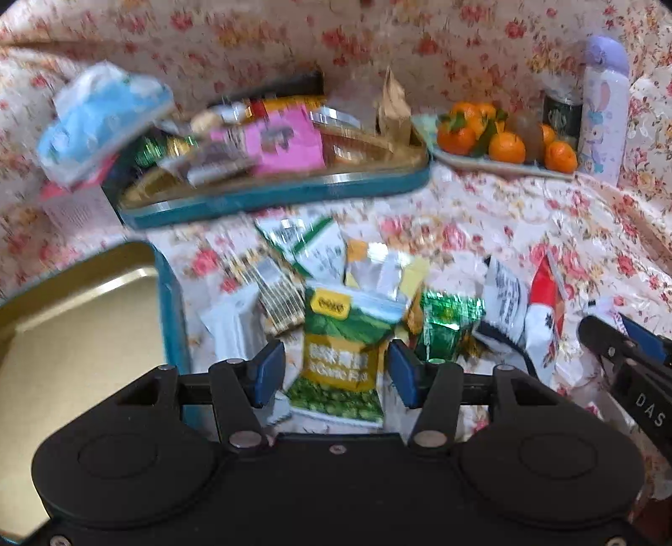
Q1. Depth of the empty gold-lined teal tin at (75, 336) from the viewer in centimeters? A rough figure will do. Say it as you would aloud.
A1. Eighteen centimetres

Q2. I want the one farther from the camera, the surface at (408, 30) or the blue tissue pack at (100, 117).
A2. The surface at (408, 30)

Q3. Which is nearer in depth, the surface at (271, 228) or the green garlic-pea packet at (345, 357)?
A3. The green garlic-pea packet at (345, 357)

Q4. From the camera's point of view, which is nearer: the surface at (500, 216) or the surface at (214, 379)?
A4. The surface at (214, 379)

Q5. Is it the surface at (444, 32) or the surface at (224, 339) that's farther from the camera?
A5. The surface at (444, 32)

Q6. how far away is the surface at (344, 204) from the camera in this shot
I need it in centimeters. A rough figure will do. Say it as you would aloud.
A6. Twenty-five centimetres

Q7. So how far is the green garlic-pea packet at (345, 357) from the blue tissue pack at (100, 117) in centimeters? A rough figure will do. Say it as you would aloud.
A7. Thirty-one centimetres

